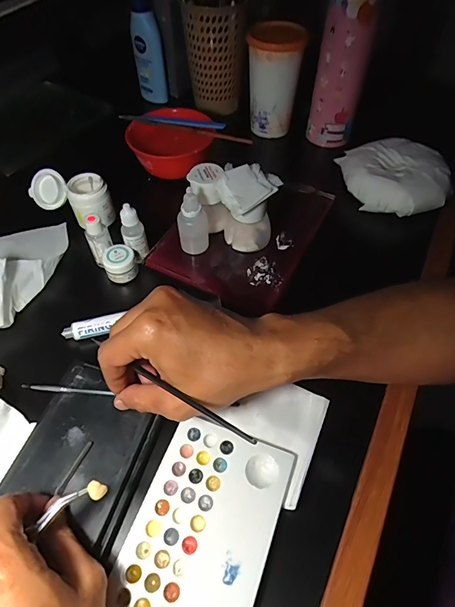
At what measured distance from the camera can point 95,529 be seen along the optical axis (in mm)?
272

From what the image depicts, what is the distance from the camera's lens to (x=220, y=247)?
43.6 centimetres

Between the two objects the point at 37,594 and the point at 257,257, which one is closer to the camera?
the point at 37,594

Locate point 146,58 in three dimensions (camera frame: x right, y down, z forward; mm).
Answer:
(-118, -358, 580)

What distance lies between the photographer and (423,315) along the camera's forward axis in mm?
298

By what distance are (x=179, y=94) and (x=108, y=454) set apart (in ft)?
1.825

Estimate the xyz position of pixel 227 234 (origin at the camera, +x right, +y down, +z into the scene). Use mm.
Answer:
(0, -75, 437)

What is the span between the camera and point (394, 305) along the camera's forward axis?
11.99 inches

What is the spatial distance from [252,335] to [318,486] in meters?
0.130

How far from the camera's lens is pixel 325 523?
0.286 m

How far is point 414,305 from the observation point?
0.304 meters

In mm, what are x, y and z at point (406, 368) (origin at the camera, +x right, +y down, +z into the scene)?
(139, 51, 308)

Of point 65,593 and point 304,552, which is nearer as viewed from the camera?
point 65,593

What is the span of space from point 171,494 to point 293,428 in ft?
0.348

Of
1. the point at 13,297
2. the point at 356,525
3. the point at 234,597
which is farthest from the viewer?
the point at 13,297

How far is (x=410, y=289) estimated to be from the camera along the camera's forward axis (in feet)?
1.059

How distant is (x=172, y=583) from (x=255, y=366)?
5.88 inches

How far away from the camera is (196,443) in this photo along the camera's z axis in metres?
0.308

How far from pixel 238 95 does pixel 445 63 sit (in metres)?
0.386

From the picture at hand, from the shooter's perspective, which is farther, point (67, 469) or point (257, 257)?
point (257, 257)

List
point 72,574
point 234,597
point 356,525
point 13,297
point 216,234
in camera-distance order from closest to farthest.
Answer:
point 72,574 → point 234,597 → point 356,525 → point 13,297 → point 216,234

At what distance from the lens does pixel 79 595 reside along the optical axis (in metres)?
0.214

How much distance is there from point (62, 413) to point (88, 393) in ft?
0.081
